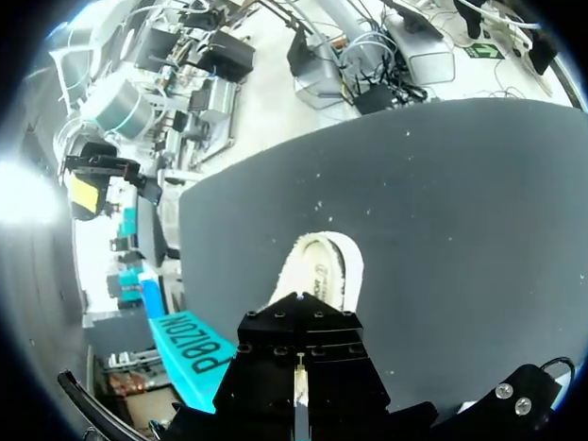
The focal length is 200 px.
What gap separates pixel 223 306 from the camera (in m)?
0.412

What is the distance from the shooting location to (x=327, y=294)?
0.209 meters

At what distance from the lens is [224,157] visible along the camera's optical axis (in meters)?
1.784

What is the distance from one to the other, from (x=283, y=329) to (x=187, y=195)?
59.8 centimetres

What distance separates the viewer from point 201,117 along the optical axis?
1595 mm

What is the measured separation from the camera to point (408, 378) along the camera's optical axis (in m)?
0.161

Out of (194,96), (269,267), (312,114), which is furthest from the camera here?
(194,96)

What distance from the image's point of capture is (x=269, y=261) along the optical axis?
31.2 cm

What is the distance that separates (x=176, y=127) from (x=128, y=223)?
4.422ft

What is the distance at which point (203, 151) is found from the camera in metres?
1.954

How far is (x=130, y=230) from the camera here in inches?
75.46

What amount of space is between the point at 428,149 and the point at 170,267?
4.525 feet

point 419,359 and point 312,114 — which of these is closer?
point 419,359

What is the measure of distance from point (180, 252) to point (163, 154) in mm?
2771

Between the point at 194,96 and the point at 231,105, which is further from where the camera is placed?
the point at 231,105

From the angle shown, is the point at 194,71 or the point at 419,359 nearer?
the point at 419,359

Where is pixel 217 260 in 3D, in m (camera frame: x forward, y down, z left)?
(0.421, 0.089, 0.172)

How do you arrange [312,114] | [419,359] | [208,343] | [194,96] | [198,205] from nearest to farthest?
[419,359]
[208,343]
[198,205]
[312,114]
[194,96]

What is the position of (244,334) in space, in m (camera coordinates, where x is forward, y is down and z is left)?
(0.074, 0.049, 0.021)

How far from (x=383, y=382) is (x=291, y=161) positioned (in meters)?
0.346

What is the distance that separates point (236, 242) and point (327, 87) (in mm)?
832

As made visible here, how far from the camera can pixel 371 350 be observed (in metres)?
0.200

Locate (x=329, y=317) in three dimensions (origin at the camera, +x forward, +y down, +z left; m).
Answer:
(0.086, 0.046, -0.017)
